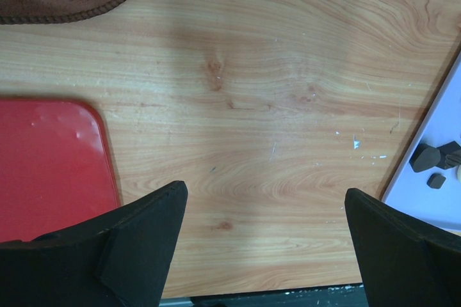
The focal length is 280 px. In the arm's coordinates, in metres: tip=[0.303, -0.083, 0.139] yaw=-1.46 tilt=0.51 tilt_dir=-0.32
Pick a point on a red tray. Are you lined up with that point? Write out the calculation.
Red tray: pixel (52, 182)
Going straight down, the gripper lands at: (236, 122)
Gap right in the picture ~ -0.170 m
Gap up in the picture ~ -0.047 m
Picture right, in the arm's axes = (cos(yaw), sin(yaw)) = (cos(-1.46), sin(-1.46)) = (0.111, -0.994)
Picture up, in the arm's axes = (-sin(yaw), cos(yaw)) = (0.994, 0.111)
Move = gap right * picture right + gap up * picture up = -0.170 * (0.111, -0.994) + (-0.047) * (0.994, 0.111) = (-0.066, 0.164) m
Goal = tip + move = (0.303, -0.083) + (-0.066, 0.164) = (0.237, 0.081) m
Distance to move = sqrt((-0.066)**2 + 0.164**2) = 0.177 m
Lined up (within 0.02 m)? 0.177 >= 0.02, so no
